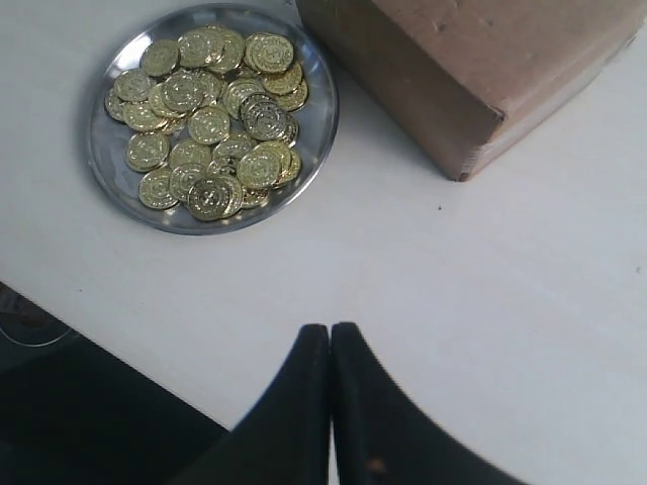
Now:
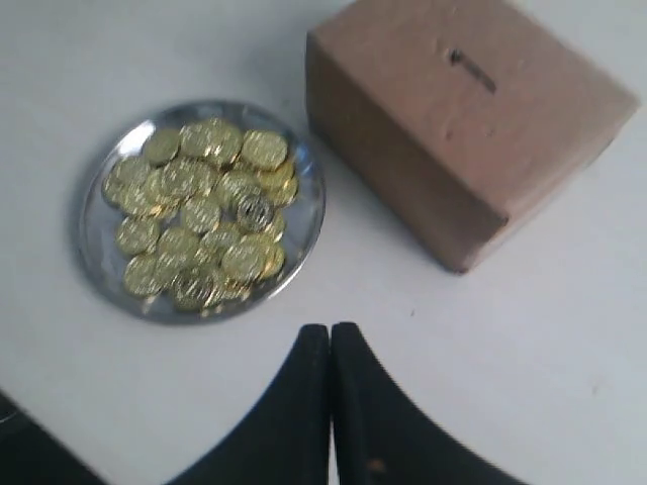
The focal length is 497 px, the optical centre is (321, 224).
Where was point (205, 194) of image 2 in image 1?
[212, 104]
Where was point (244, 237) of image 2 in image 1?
[257, 146]
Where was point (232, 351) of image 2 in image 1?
[254, 257]
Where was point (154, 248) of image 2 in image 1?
[166, 161]
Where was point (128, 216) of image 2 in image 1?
[136, 131]
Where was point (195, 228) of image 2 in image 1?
[206, 140]
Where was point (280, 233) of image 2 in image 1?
[294, 139]
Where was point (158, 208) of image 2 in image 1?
[165, 121]
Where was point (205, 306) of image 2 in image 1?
[224, 216]
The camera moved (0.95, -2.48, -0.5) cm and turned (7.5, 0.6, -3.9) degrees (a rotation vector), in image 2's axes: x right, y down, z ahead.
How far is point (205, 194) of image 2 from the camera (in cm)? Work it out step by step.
In image 1: (212, 104)
Lens distortion: small
Without the rotation = (212, 104) rotated by (-7.5, -0.6, 3.9) degrees = (215, 164)
Disparity in y = 164 − 194 = -30 px
Pixels from centre = 164 − 224 = -60 px
Depth = (focal length × move down − pixels from centre × move ahead) ÷ disparity = (497 × (-2.48) − (-60) × (-0.5)) ÷ (-30) = (-1232.56 − 30) ÷ (-30) = -1262.56 ÷ (-30) = 42.1 cm
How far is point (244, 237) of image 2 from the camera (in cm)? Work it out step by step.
In image 1: (257, 146)
Lens distortion: small
Without the rotation = (257, 146) rotated by (-7.5, -0.6, 3.9) degrees = (256, 207)
Disparity in y = 207 − 237 = -30 px
Pixels from centre = 207 − 224 = -17 px
Depth = (focal length × move down − pixels from centre × move ahead) ÷ disparity = (497 × (-2.48) − (-17) × (-0.5)) ÷ (-30) = (-1232.56 − 8.5) ÷ (-30) = -1241.06 ÷ (-30) = 41.4 cm
